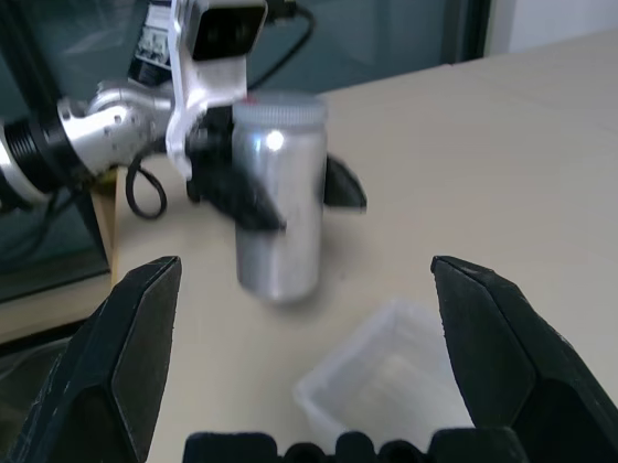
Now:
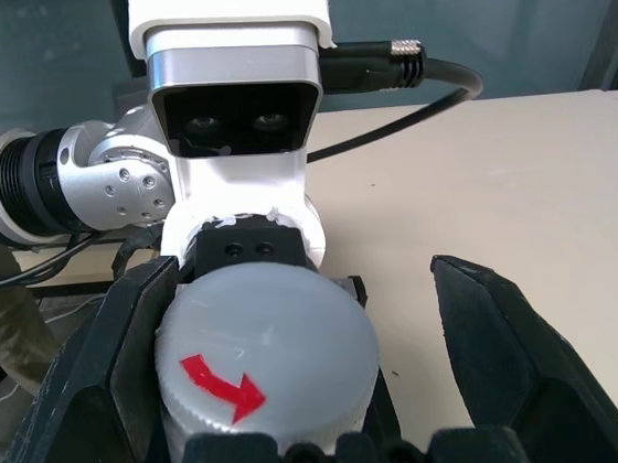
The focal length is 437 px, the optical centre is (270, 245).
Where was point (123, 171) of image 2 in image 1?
[116, 117]
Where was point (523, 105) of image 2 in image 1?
[393, 85]
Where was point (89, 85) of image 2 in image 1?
out of view
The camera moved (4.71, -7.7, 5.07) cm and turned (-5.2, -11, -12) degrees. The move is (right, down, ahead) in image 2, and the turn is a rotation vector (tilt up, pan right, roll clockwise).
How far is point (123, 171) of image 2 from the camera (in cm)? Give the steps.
In image 1: (116, 117)
Lens distortion: small
With the camera's turn undone = (116, 117) rotated by (5.2, 11, 12) degrees = (235, 59)
Parallax in x = 235 - 123 = 112 px
Pixels from centre = 235 - 270 = -35 px
Depth = (focal length * move right - pixels from centre * move ahead) / parallax = (437 * 4.71 - (-35) * 5.07) / 112 = (2058.27 - (-177.45)) / 112 = 2235.72 / 112 = 20.0 cm
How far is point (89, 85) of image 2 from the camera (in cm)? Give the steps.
In image 1: out of view, so can't triangulate
Estimated depth ≈ 99.4 cm
